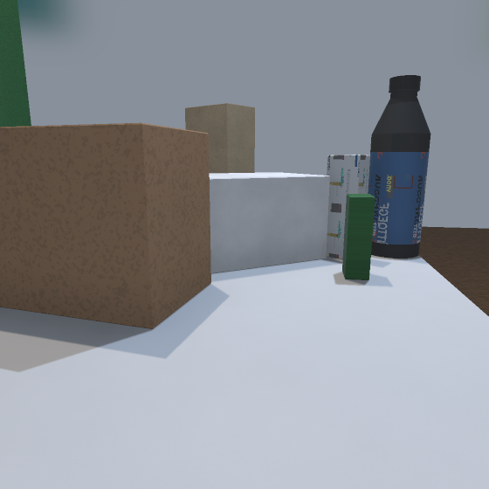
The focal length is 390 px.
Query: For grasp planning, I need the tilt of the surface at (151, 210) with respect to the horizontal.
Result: 90 degrees
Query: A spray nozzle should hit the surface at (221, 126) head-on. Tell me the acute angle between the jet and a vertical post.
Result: 90 degrees
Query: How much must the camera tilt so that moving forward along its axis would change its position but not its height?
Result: 12 degrees
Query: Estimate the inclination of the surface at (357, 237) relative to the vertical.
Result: 0 degrees
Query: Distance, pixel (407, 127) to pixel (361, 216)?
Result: 12.7 cm
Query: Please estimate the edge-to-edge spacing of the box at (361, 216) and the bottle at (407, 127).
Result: 6.8 cm
